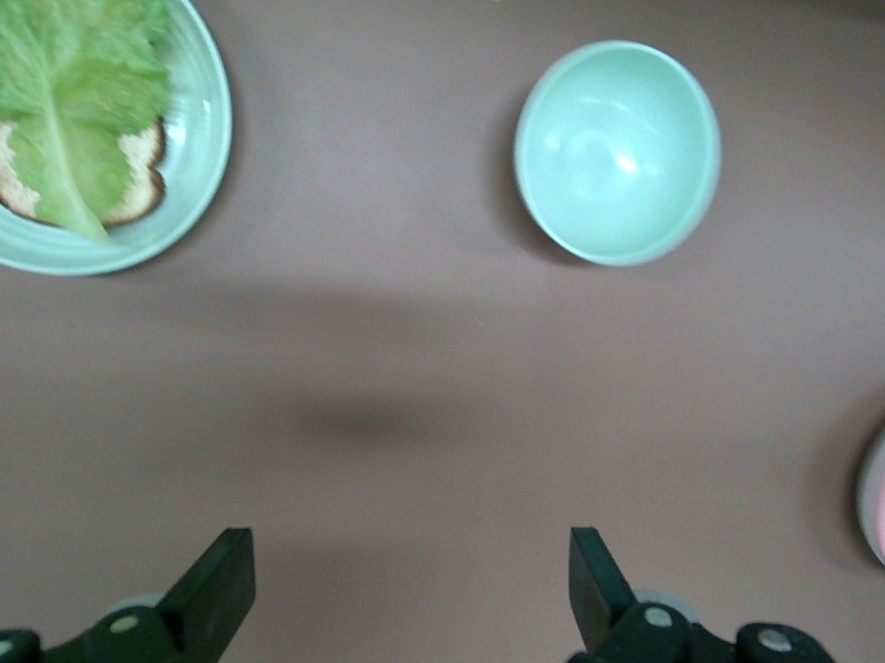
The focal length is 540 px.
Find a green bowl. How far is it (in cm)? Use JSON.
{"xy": [617, 149], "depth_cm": 38.0}
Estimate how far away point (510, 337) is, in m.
0.404
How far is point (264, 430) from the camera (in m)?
0.387
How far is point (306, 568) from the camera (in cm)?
41.2
